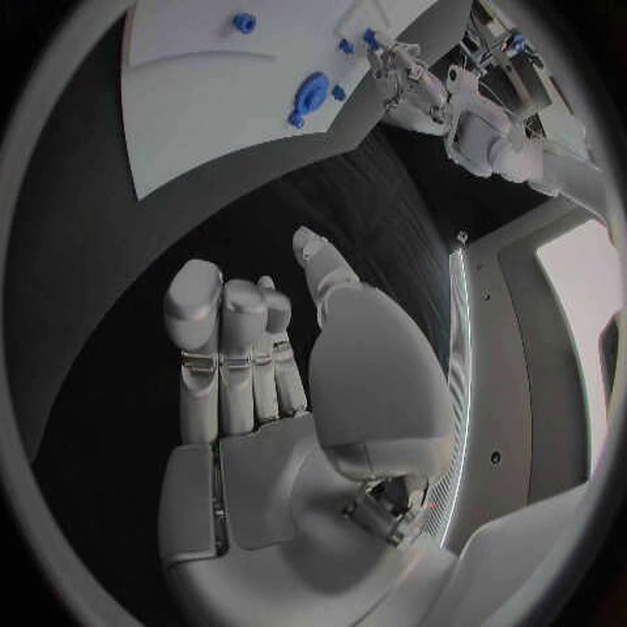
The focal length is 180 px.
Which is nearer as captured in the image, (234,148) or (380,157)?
(234,148)

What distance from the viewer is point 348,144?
1.752 feet

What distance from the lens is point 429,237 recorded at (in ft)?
6.066

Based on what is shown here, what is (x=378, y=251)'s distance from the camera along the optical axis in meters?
1.158

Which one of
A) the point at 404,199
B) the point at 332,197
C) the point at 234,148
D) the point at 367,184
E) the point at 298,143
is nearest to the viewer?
the point at 234,148

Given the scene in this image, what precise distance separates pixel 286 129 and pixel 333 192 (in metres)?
0.927

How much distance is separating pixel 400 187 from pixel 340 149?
1646 millimetres

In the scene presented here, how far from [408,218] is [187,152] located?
6.544ft

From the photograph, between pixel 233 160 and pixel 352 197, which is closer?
pixel 233 160

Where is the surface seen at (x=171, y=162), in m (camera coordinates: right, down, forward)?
(-0.140, -0.123, 0.122)

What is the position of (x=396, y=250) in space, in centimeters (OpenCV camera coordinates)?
(72.0, -41.3, 130.1)

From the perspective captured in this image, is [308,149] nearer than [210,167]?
No

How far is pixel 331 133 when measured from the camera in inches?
14.81

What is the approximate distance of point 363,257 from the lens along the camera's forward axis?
106.2 cm

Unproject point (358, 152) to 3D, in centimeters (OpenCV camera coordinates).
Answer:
(46.7, -120.4, 134.5)

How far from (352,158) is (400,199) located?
697mm

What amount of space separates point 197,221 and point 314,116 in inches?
10.22

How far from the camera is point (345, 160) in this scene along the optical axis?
121.1cm

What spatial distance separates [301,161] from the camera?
395mm

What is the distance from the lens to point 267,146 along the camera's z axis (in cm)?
25.0

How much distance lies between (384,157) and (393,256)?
121.2 cm

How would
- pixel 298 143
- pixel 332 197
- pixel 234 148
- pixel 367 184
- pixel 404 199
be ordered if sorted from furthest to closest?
pixel 404 199 → pixel 367 184 → pixel 332 197 → pixel 298 143 → pixel 234 148

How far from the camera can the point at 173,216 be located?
188mm
